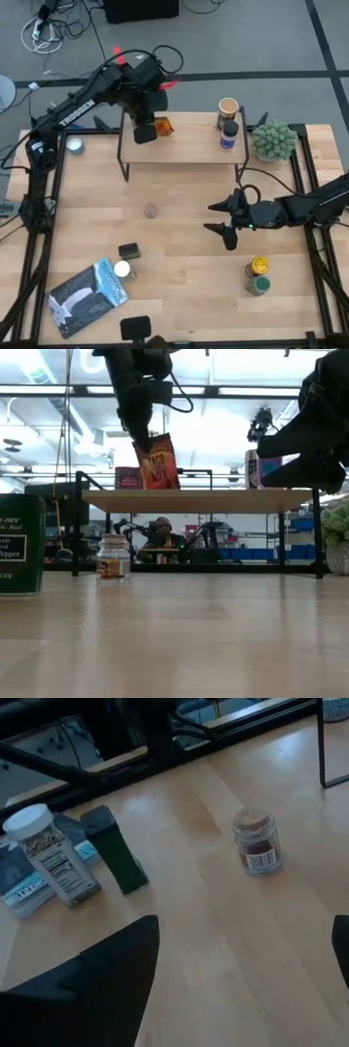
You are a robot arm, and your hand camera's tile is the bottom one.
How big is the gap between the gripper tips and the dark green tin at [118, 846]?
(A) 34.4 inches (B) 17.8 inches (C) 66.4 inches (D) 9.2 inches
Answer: D
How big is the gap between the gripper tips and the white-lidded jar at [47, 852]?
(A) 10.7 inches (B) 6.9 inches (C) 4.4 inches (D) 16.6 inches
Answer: A
